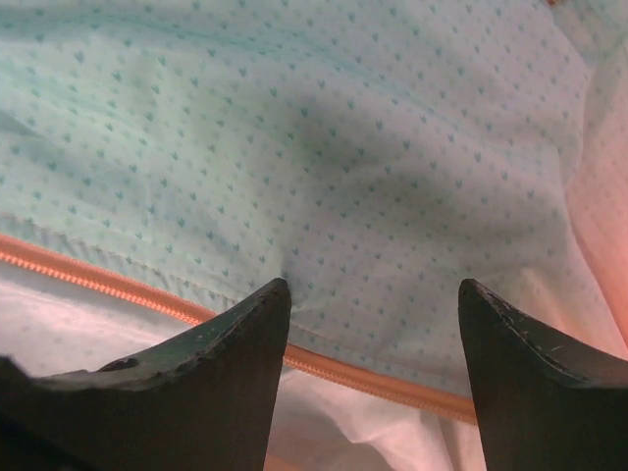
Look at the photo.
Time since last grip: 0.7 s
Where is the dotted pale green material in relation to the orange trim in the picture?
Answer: The dotted pale green material is next to the orange trim, on its upper side.
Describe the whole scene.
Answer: Two dark gripper fingers reach in from the bottom corners over crumpled, soft-looking material. The material is pale green with small darker dots, and a thin orange strip runs diagonally across it. Paler whitish material lies below the strip, and there is a pinkish area at the right.
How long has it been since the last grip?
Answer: 0.7 seconds
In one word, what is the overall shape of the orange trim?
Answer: Strip
